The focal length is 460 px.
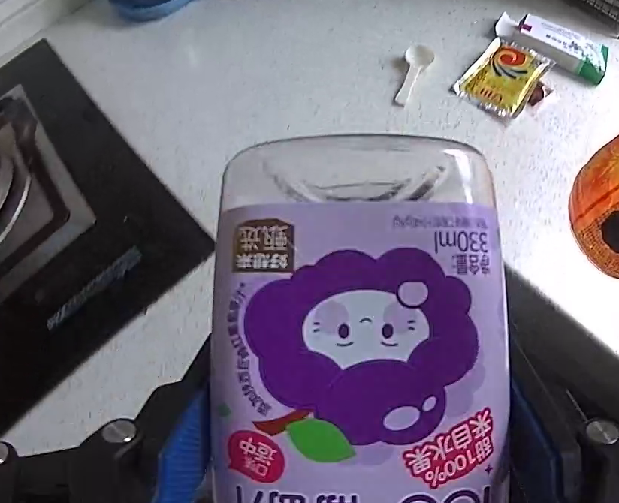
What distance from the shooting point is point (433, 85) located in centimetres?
41.0

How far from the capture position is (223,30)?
46.5 centimetres

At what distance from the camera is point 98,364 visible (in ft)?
0.954

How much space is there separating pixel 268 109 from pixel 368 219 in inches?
12.95

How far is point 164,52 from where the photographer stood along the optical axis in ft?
1.477

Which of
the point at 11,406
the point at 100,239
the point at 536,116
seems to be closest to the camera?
the point at 11,406

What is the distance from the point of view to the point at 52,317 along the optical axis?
302 mm

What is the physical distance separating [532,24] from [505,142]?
0.183 m

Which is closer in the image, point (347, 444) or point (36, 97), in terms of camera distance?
point (347, 444)

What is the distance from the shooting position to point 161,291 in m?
0.313

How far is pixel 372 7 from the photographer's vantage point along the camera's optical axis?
1.578 feet

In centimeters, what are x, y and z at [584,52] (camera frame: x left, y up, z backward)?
(-29.8, 21.6, -40.4)

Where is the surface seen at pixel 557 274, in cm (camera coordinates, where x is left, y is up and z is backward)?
(-18.5, -2.0, -30.8)

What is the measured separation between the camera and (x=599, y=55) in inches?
15.86

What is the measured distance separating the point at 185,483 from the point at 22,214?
35.0 centimetres

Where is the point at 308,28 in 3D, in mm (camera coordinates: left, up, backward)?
(5, 242, -460)

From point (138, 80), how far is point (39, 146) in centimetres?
12.3

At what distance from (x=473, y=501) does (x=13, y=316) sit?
34.4cm

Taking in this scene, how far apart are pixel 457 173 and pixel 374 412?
0.055 m

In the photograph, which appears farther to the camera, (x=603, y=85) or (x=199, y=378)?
(x=603, y=85)

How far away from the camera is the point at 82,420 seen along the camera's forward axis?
0.890 ft

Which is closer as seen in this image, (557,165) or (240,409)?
(240,409)

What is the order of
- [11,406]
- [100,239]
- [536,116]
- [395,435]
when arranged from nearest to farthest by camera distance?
[395,435], [11,406], [100,239], [536,116]
